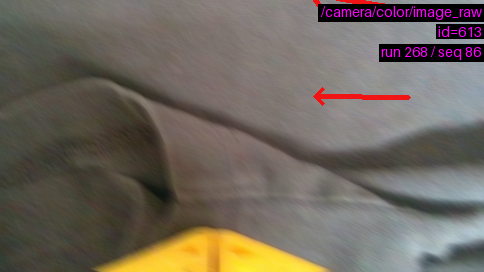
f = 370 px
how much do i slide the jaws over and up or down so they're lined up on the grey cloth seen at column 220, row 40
Right: 2 mm, then up: 41 mm.

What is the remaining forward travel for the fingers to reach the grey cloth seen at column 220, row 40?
50 mm.

